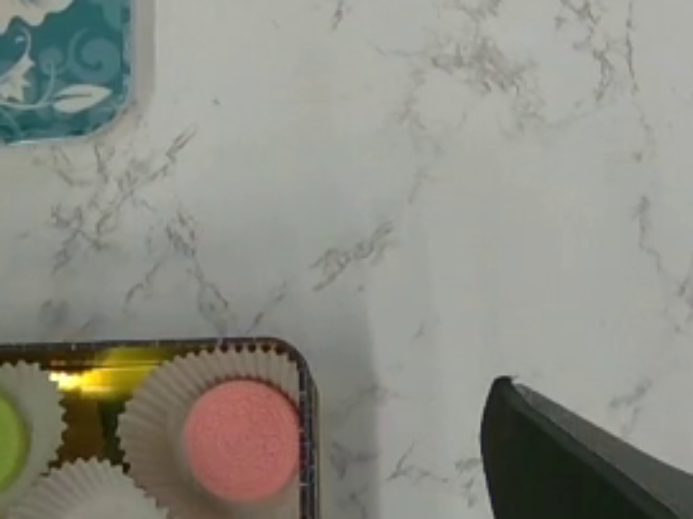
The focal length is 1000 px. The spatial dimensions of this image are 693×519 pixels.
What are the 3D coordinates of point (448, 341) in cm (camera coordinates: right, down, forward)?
(3.8, 3.1, 38.8)

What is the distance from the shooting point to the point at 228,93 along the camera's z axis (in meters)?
0.42

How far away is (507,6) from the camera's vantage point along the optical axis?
426 mm

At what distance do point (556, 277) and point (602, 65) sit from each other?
0.09 m

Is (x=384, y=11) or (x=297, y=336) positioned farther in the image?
(x=384, y=11)

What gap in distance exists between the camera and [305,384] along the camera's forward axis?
0.34 meters

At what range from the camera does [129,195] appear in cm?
41.1

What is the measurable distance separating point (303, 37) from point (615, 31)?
0.13m

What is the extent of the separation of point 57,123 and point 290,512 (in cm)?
19.1

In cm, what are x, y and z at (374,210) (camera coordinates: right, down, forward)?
(1.0, -1.9, 40.4)

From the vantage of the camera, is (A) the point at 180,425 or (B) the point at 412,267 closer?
(A) the point at 180,425

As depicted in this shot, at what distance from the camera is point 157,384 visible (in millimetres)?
362

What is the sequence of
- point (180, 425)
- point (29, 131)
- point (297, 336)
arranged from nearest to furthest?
point (180, 425), point (297, 336), point (29, 131)

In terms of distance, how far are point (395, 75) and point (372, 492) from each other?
16.9cm

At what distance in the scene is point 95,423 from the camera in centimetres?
35.7

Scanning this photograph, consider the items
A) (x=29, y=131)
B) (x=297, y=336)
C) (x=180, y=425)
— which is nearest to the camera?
(x=180, y=425)

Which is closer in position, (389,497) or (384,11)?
(389,497)

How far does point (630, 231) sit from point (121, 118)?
21.0 centimetres

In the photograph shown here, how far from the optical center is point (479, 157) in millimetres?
408

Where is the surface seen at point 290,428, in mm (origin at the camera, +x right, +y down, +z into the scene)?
(-21, 61, 364)

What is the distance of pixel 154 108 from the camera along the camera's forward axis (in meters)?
0.42

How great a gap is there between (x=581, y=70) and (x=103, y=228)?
204 mm

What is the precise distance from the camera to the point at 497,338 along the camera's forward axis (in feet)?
1.27
